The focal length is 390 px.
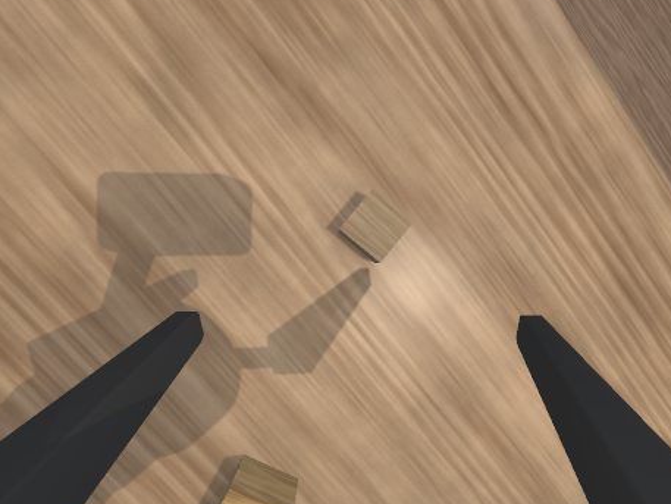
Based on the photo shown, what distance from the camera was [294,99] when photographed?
24.7 cm

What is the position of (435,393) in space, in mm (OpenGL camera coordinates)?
(66, -93, -244)

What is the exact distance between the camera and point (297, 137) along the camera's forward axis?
24.6 centimetres

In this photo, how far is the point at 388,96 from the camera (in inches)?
9.74

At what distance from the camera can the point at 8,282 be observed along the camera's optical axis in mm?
242

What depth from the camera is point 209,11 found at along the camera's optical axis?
0.247 meters

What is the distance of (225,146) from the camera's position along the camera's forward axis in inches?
9.66

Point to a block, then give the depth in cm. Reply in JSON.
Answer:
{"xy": [375, 227], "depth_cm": 21.6}

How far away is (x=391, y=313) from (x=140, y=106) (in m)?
0.187

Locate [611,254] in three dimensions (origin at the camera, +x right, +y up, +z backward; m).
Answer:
(0.191, -0.002, -0.248)

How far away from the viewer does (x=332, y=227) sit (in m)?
0.245

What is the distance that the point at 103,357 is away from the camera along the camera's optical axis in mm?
242
